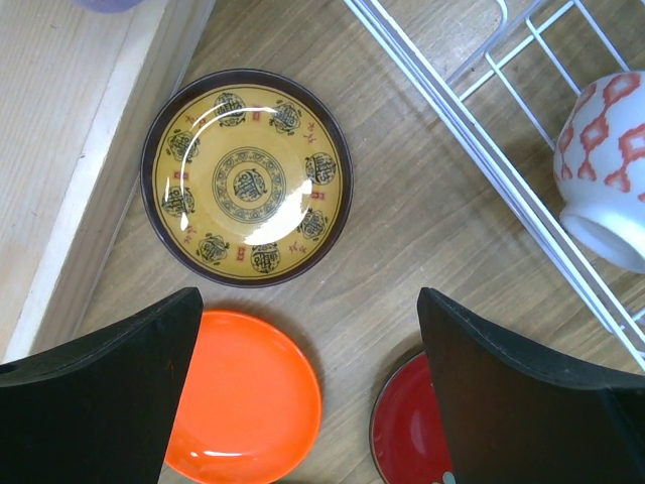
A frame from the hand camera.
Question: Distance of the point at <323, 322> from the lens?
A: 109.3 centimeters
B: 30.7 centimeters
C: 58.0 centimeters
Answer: B

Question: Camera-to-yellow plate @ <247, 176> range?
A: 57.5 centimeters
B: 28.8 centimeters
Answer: B

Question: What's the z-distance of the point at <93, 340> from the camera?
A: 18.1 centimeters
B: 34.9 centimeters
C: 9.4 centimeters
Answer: C

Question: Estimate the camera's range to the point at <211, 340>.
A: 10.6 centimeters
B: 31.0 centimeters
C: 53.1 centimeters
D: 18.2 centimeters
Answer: B

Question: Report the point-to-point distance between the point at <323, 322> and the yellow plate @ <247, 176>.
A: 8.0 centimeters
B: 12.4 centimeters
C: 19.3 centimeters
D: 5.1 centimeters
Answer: B

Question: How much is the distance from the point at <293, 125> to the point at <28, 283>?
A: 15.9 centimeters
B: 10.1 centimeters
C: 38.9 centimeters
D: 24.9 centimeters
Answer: D

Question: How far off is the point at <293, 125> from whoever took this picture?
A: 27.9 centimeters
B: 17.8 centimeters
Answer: A

